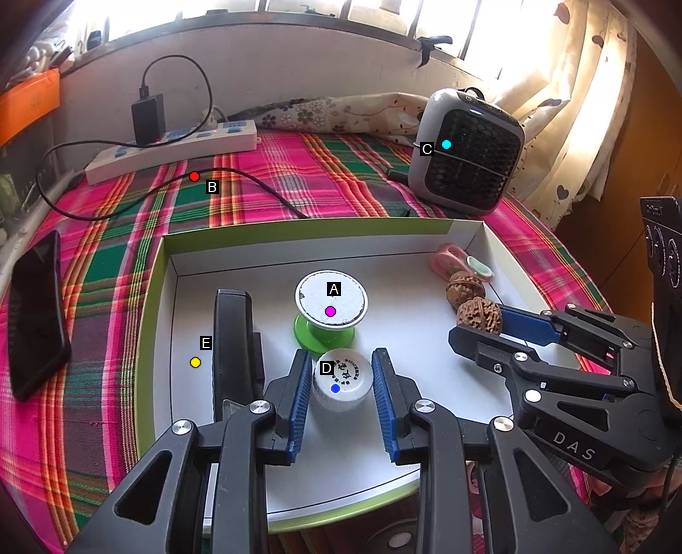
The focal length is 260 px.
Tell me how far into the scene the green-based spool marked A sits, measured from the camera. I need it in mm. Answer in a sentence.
Judging by eye, the green-based spool marked A is 117 millimeters from the camera.
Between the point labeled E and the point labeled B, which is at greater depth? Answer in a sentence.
Between the point labeled E and the point labeled B, the more distant from the lens is the point labeled B.
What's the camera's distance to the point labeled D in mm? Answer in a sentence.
From the lens, the point labeled D is about 107 millimeters away.
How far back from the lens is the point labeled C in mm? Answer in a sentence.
Relative to the camera, the point labeled C sits at a depth of 216 millimeters.
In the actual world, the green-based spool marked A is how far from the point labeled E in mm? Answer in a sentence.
The distance of the green-based spool marked A from the point labeled E is about 77 millimeters.
